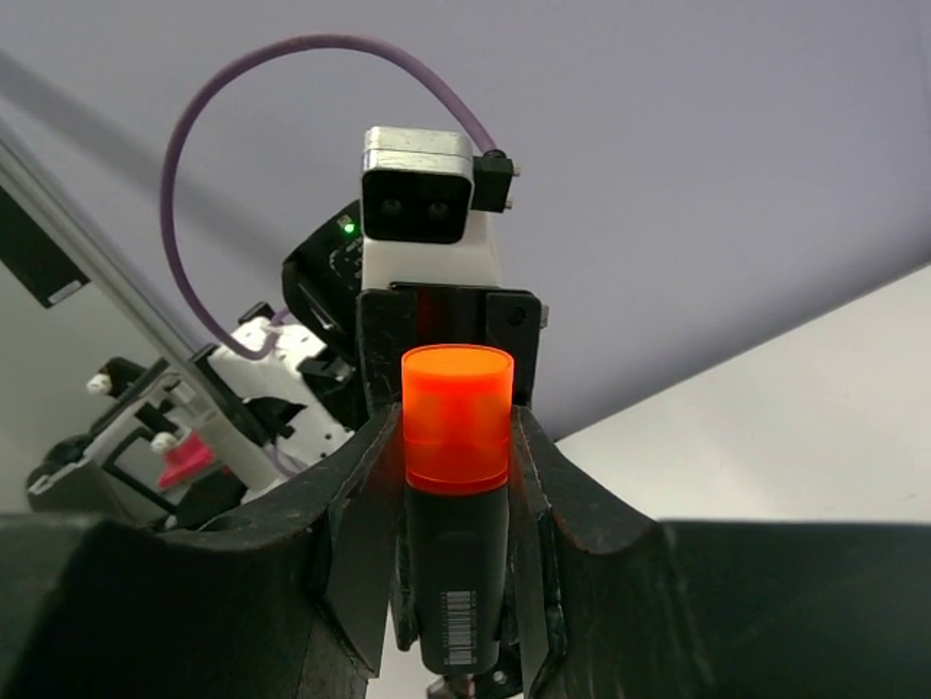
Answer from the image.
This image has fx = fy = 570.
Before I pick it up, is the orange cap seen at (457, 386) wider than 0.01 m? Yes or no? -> Yes
